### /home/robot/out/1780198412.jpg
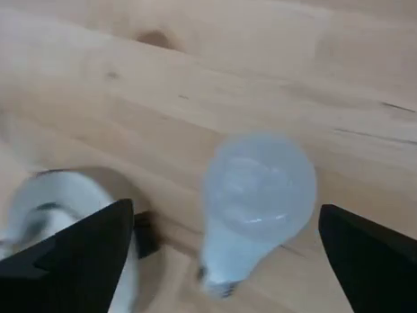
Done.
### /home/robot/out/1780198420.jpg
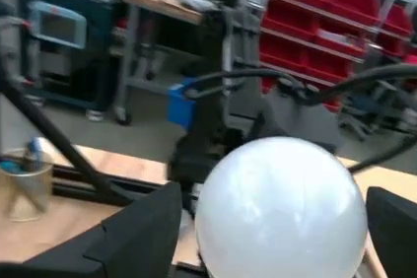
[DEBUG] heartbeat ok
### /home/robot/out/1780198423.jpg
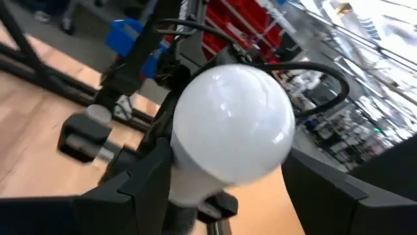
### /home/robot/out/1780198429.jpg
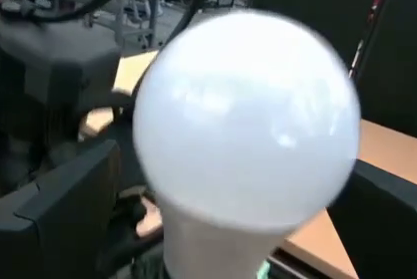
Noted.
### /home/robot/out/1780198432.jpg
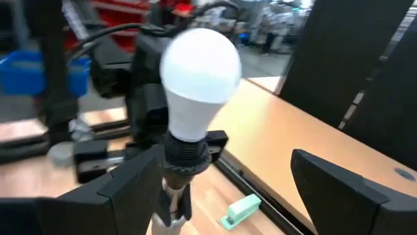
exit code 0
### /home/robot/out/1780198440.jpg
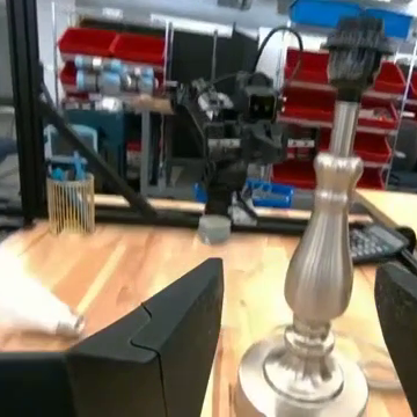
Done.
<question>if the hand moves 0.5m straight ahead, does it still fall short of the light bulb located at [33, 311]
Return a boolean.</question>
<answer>false</answer>
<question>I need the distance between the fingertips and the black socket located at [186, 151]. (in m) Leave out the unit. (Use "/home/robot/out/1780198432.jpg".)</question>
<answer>0.08</answer>
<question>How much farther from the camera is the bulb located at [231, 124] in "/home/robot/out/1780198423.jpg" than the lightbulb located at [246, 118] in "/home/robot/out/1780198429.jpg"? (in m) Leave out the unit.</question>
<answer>0.02</answer>
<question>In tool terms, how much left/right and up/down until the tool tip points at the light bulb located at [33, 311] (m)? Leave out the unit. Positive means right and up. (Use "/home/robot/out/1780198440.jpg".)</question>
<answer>(-0.27, -0.20)</answer>
